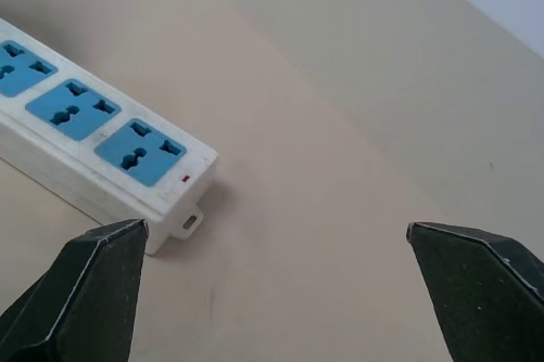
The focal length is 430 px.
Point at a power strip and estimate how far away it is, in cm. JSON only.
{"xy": [62, 126], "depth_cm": 19.1}
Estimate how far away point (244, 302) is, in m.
0.198
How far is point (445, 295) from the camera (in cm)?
8.7
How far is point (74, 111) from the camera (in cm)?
20.3
